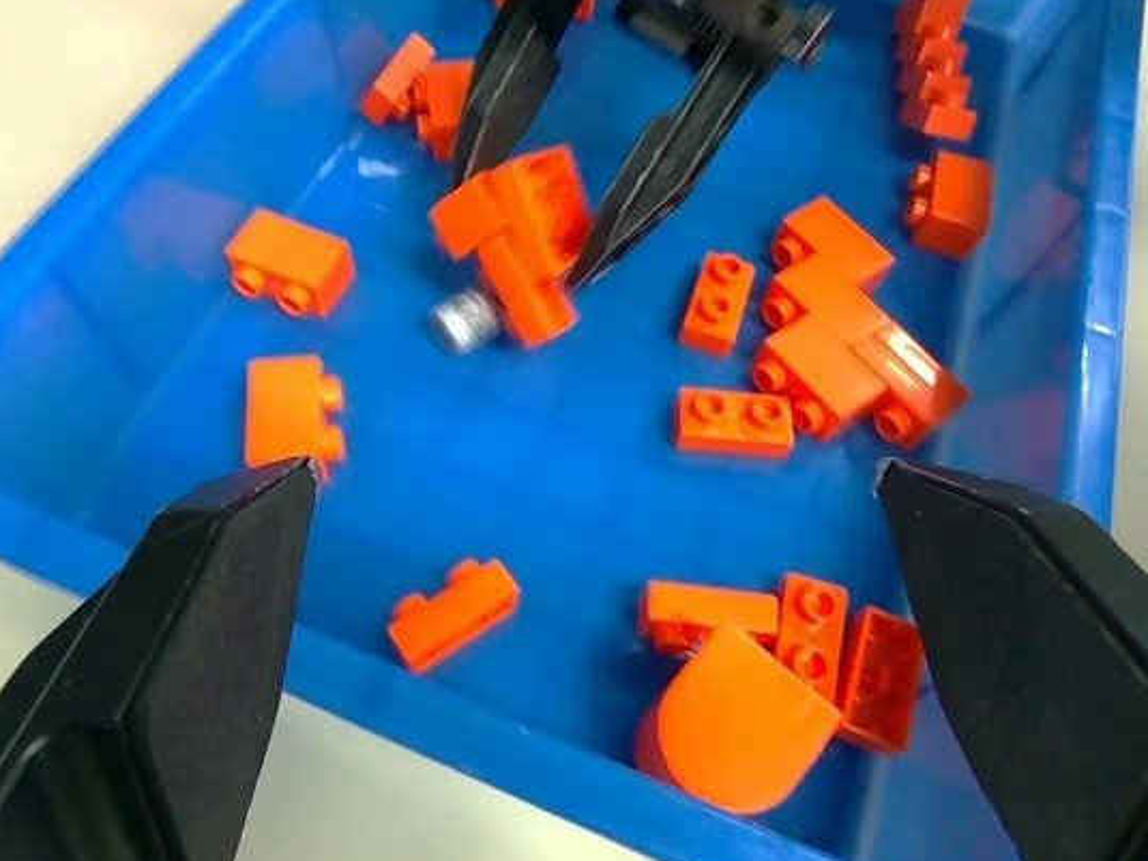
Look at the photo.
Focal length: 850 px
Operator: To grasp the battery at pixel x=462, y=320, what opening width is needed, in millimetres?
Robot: 19 mm
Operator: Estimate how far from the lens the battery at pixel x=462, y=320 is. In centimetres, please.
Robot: 22.5 cm or so.
